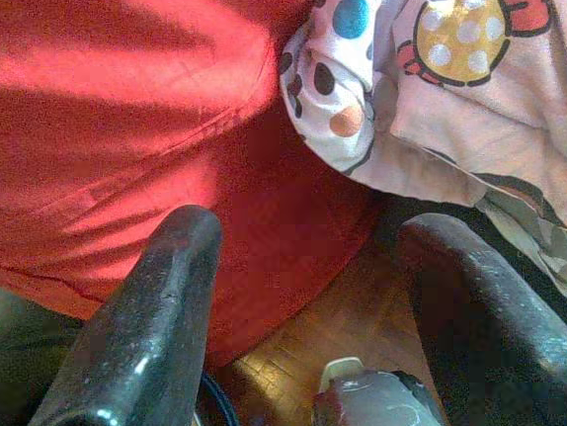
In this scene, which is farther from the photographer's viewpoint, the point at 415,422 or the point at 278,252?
the point at 278,252

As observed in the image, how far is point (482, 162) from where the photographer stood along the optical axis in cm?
29.1

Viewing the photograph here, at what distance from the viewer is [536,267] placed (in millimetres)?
445

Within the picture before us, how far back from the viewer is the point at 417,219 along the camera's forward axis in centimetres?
9.7

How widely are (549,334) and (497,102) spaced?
24.5cm

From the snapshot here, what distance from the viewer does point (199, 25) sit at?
0.177 meters

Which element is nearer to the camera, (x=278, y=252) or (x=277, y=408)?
(x=278, y=252)

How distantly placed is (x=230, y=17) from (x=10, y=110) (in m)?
0.114

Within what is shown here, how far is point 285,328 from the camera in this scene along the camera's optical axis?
633 millimetres

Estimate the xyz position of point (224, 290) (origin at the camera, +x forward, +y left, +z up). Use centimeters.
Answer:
(42.6, 6.4, -8.3)

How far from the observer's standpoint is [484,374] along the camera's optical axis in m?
0.066

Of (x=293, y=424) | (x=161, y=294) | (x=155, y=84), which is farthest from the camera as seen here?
(x=293, y=424)

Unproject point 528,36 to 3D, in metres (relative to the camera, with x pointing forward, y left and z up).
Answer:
(0.246, -0.154, 0.111)

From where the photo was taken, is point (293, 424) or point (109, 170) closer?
point (109, 170)

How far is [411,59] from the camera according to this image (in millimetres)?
274

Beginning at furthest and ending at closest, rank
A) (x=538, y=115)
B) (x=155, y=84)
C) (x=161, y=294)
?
(x=538, y=115)
(x=155, y=84)
(x=161, y=294)

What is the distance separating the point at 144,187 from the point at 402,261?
17.8cm

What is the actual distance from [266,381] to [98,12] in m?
0.579

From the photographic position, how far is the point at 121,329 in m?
0.059

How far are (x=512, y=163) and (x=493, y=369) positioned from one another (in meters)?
0.261

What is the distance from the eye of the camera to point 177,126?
20.8cm

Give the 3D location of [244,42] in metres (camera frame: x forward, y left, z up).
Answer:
(0.225, 0.023, 0.097)

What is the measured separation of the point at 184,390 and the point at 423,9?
28.3 centimetres
